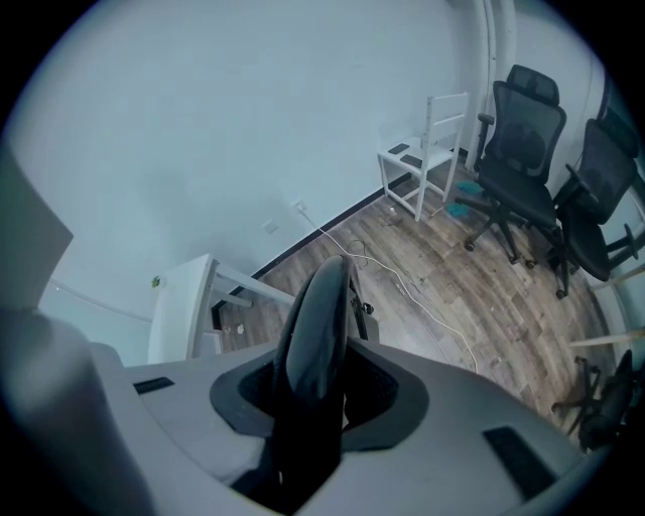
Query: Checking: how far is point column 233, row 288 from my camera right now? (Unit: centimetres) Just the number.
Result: 135.6
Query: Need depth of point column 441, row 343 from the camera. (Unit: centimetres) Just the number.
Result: 69.6
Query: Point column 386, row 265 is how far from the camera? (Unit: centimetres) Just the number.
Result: 101.9
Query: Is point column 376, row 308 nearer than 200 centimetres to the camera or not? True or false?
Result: True.
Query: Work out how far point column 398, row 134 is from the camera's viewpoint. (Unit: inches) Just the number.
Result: 34.0
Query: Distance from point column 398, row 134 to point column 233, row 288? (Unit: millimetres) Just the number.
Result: 1949
